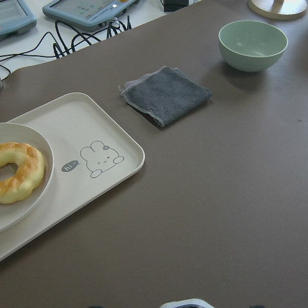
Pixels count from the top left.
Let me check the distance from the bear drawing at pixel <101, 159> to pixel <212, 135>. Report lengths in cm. 18.8cm.
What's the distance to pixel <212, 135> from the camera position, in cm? 50.1cm.
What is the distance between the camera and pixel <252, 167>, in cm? 45.8cm.
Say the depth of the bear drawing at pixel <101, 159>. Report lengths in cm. 47.0cm.
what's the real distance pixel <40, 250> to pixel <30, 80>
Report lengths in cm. 36.1cm.
